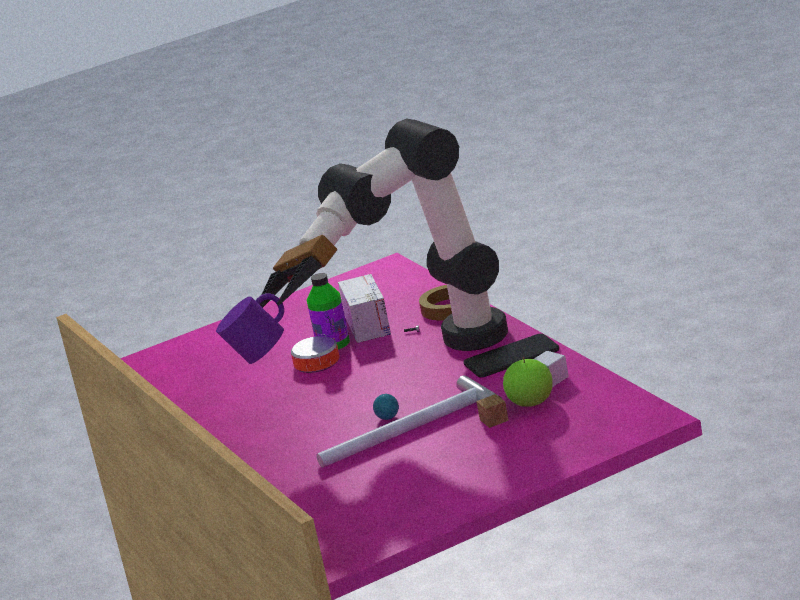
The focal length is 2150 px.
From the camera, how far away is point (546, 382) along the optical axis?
356.6 cm

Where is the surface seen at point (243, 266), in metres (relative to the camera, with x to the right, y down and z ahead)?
(-0.443, -0.095, 6.078)

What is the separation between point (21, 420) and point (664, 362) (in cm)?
162.4

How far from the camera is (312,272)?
141.69 inches

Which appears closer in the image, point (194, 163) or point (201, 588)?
point (201, 588)

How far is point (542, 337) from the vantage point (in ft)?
12.51

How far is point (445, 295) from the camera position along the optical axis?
13.297 feet

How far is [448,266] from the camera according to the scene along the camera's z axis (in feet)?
12.42

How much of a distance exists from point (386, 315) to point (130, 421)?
20.14 inches

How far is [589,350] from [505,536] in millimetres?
847

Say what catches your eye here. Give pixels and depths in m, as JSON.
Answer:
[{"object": "hammer", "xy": [407, 422], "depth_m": 3.582}, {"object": "block", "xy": [492, 410], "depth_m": 3.548}]

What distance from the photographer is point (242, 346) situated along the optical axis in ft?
11.68

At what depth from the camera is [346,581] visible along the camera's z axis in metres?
3.21

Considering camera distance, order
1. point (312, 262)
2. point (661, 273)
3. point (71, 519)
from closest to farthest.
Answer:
point (312, 262)
point (71, 519)
point (661, 273)

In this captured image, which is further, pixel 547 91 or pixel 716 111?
pixel 547 91

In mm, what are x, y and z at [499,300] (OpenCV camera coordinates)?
(258, 1, 5555)

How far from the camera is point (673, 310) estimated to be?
531.5 cm

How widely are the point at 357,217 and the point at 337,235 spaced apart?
5.0cm
